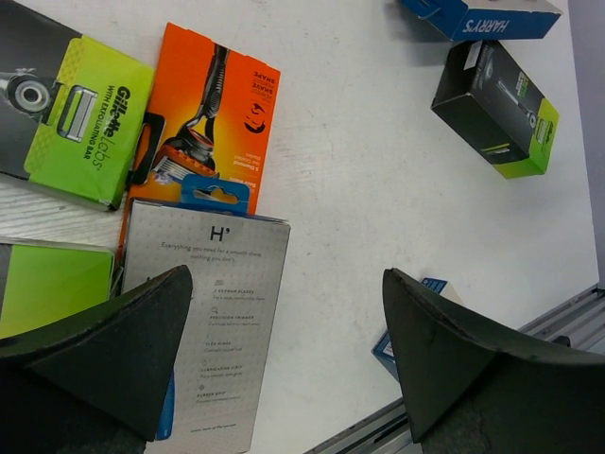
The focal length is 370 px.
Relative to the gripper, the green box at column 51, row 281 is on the left.
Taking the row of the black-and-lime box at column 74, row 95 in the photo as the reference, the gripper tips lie below it.
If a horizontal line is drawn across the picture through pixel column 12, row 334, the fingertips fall above it.
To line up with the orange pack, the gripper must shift left.
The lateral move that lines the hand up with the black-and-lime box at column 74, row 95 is 0.135 m to the left.
